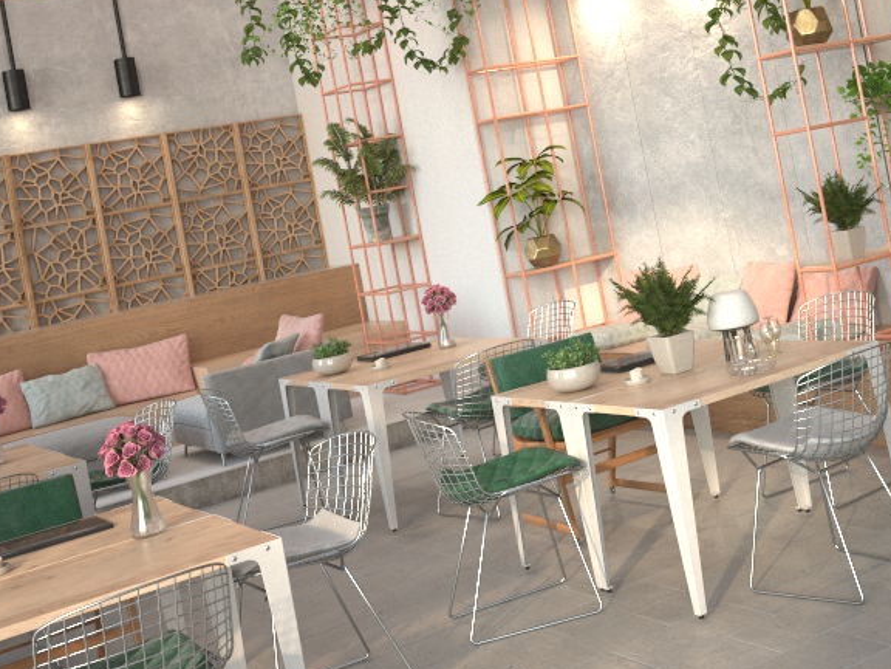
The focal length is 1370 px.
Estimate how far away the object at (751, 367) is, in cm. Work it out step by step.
Opposite edges: (728, 369), (775, 363)
Physical size ≈ 20.1 cm
Apparent size = √((775 - 728)² + (369 - 363)²) = 47 px
Depth = focal length × physical size / apparent size = 1370 × 20.1 / 47 = 585.9 cm
